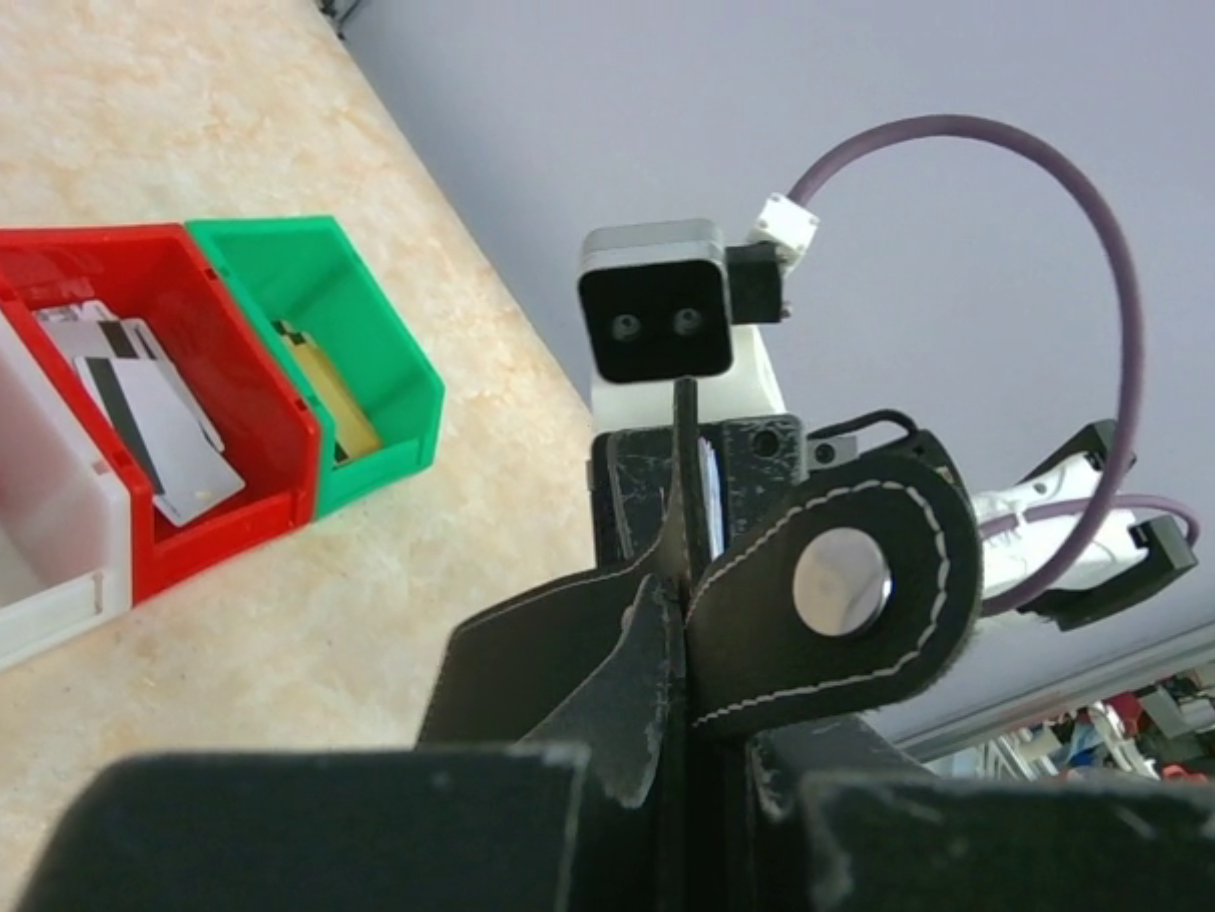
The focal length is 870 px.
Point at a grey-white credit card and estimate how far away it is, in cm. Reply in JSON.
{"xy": [191, 476], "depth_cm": 47.8}
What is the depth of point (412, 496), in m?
0.65
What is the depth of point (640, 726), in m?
0.08
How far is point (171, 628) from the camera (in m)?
0.46
